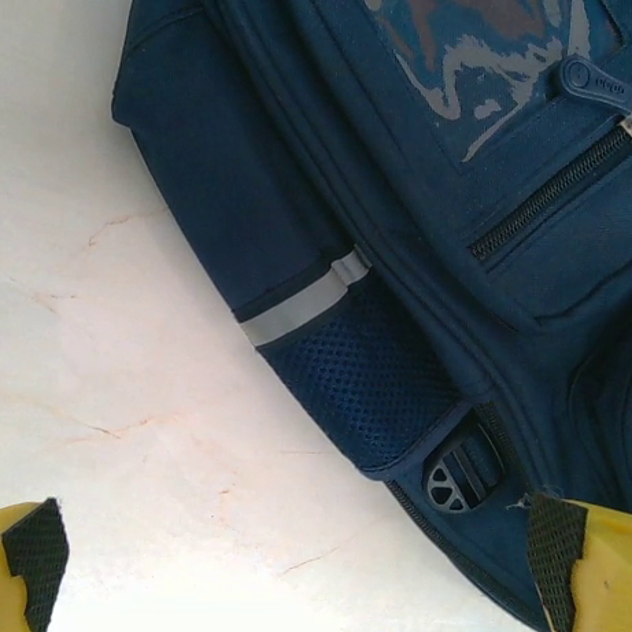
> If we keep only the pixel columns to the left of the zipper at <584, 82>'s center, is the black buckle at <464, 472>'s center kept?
Yes
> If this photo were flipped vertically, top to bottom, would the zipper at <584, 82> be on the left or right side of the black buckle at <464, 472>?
Right
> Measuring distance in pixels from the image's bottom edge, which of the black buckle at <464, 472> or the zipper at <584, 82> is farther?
The zipper
